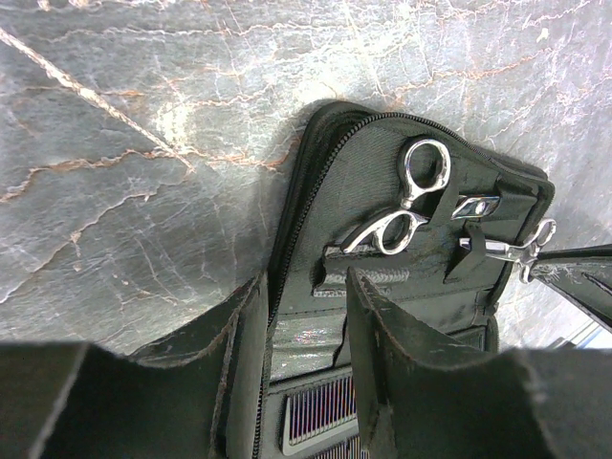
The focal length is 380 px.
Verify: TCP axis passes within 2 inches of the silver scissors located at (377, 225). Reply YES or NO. YES.
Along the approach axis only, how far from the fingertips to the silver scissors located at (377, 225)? Approximately 26 millimetres.
